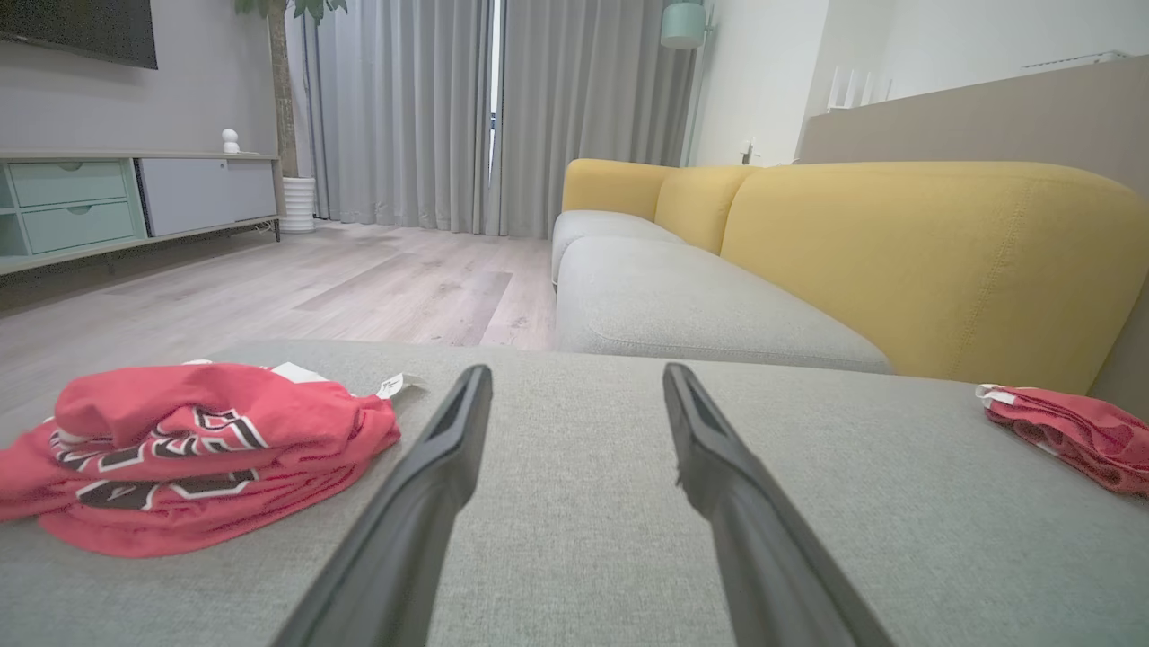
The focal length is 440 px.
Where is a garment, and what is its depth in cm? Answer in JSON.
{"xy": [181, 452], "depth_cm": 20.6}
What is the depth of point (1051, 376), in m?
0.681
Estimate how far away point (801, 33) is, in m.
1.817
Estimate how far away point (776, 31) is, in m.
2.035
